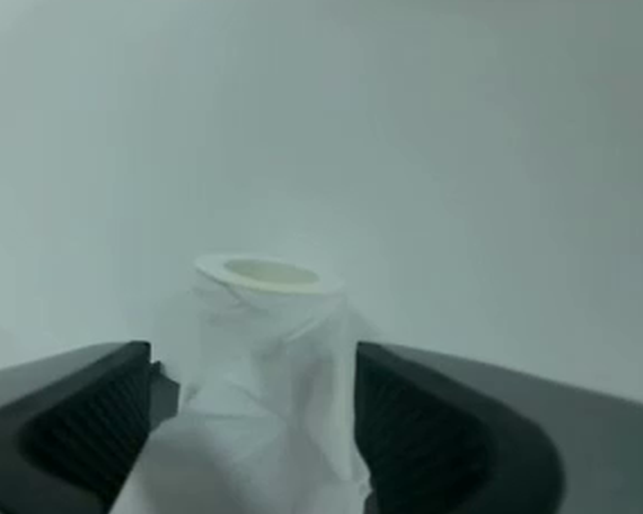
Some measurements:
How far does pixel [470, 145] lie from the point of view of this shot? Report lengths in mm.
Depth: 144mm.
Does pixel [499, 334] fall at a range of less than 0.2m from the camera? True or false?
True.
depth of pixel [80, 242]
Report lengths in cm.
Roughly 23.4cm.
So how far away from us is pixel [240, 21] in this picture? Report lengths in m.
Roughly 0.174m from the viewpoint.
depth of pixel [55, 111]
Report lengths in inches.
Pixel [55, 111] sits about 9.6in away.
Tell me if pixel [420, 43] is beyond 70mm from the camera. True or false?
True.
